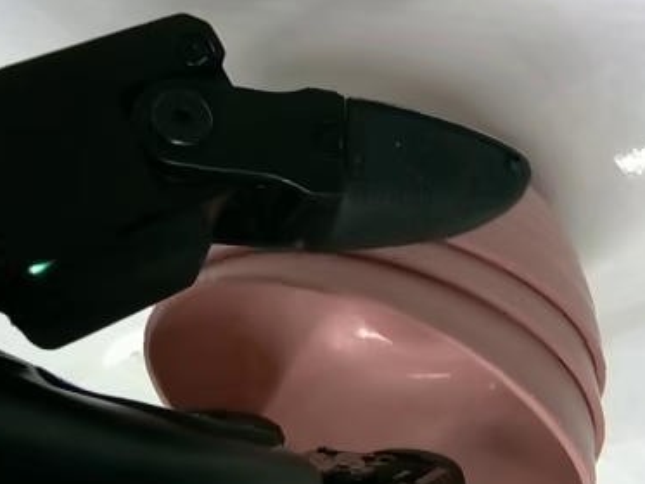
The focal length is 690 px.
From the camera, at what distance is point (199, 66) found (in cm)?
9.2

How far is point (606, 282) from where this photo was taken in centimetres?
23.9

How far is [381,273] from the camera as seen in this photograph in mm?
134

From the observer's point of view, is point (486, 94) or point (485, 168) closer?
point (485, 168)

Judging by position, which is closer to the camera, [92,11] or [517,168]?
[517,168]

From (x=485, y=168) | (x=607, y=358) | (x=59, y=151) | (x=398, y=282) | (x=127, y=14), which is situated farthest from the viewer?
(x=607, y=358)

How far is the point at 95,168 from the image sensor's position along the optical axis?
0.081 meters

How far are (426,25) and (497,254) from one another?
70 millimetres

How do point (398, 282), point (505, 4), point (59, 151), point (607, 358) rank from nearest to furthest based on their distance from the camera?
point (59, 151) → point (398, 282) → point (505, 4) → point (607, 358)

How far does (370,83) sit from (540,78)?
0.047m

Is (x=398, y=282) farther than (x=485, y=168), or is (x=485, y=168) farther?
(x=398, y=282)

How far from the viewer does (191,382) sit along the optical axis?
207 mm

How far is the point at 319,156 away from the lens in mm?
93

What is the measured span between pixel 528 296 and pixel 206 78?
88 millimetres

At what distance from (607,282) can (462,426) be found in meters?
0.074

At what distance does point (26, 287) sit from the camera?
7.9 cm

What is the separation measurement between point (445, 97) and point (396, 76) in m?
0.015

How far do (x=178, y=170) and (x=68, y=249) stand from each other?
16 millimetres

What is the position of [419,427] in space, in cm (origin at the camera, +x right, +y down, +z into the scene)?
(3.3, 6.4, 22.8)

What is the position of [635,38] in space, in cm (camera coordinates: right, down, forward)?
(7.7, -5.0, 16.9)

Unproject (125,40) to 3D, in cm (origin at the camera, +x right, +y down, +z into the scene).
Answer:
(-2.5, -2.5, 8.8)

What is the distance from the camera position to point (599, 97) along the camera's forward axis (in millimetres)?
184

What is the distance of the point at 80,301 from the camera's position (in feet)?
0.279
